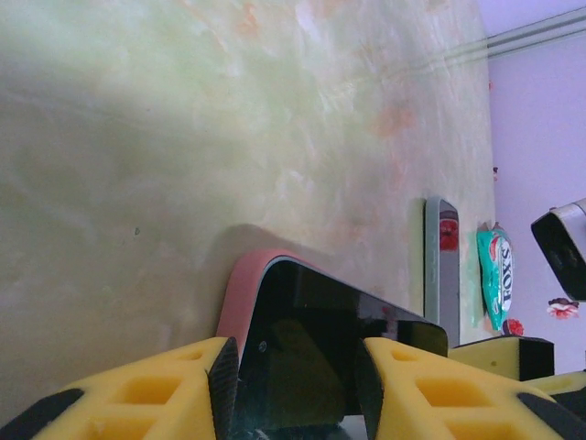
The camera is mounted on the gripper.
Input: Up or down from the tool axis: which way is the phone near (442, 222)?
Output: Down.
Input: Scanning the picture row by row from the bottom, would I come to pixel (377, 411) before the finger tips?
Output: Yes.
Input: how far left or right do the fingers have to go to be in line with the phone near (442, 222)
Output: 11.5 centimetres right.
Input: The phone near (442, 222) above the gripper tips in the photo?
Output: Yes.
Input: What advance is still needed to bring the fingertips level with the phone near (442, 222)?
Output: 18.2 centimetres.
